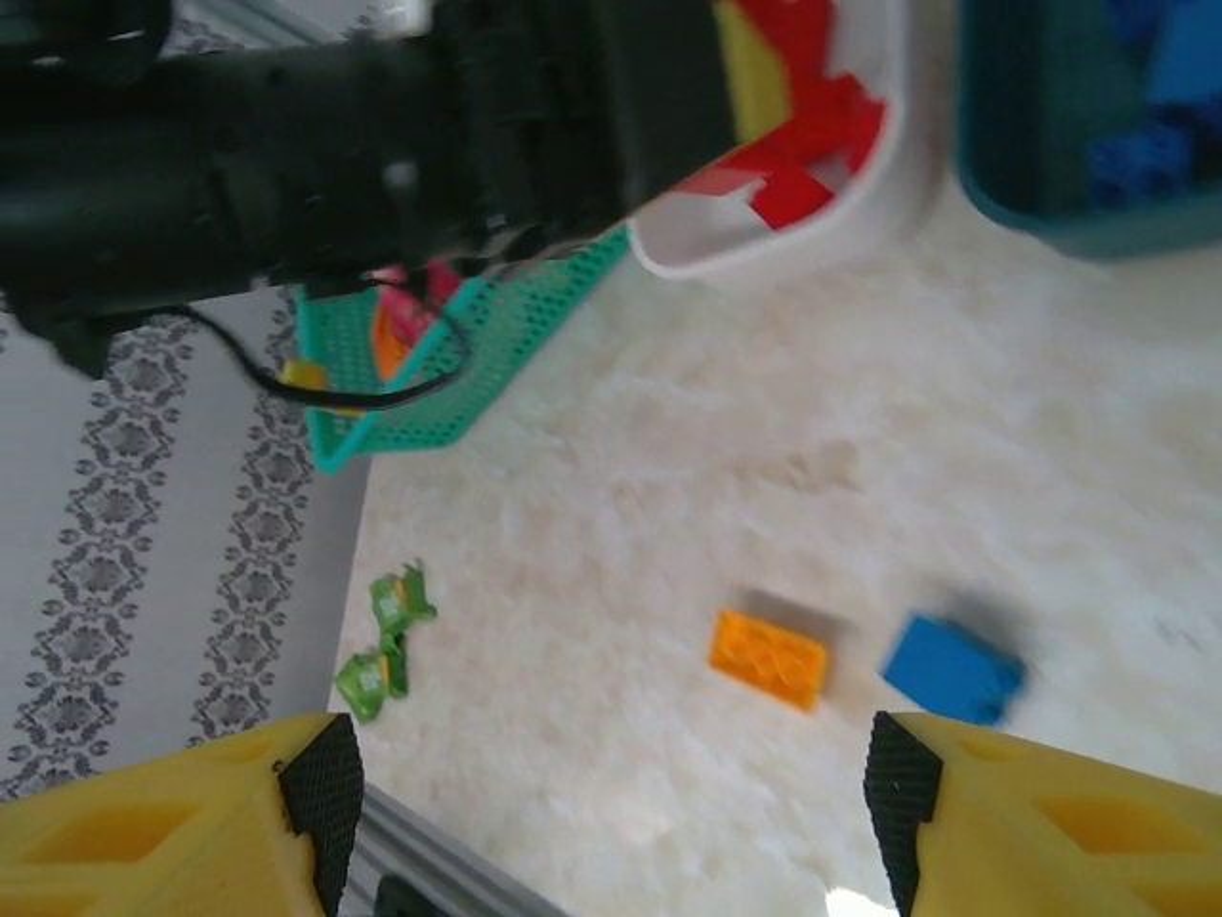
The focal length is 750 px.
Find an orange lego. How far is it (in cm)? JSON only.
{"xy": [783, 663], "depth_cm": 35.9}
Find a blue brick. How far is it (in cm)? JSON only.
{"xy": [944, 667], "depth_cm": 29.5}
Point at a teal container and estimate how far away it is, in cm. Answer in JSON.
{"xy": [510, 316], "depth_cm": 52.6}
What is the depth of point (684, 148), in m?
0.181
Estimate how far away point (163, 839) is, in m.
0.068
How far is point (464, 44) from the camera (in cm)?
15.9
